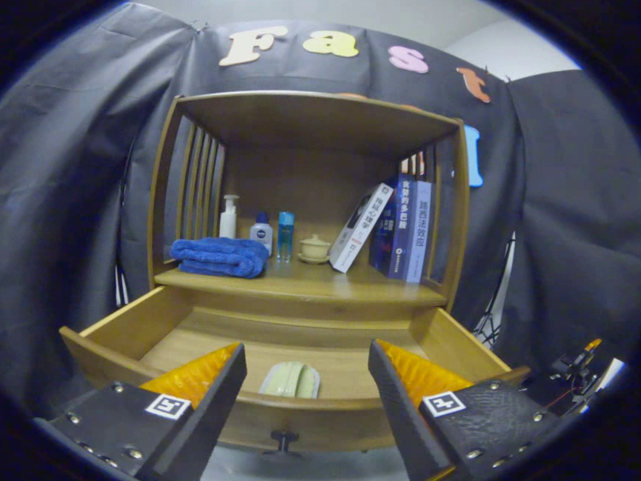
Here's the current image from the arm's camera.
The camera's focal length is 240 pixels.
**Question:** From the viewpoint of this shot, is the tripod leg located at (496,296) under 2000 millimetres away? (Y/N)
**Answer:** Y

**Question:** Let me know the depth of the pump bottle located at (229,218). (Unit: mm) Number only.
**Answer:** 614

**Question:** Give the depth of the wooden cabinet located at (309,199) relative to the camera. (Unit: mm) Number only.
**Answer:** 703

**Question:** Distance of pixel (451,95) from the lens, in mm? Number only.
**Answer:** 735

